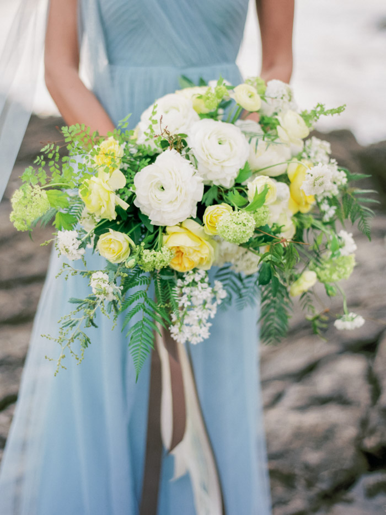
Camera-to-green viburnum bloom seen at [28, 206] range (cm)? Format: JSON
=> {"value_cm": 77.3}
I want to know how far the white ranunculus flower seen at [168, 189] is from the camera. (in cm) Format: JSON
=> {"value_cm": 76.1}
distance the white ranunculus flower seen at [168, 189] and the green viburnum bloom seen at [28, 206]
(in cm) Format: JSON
=> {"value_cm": 18.2}
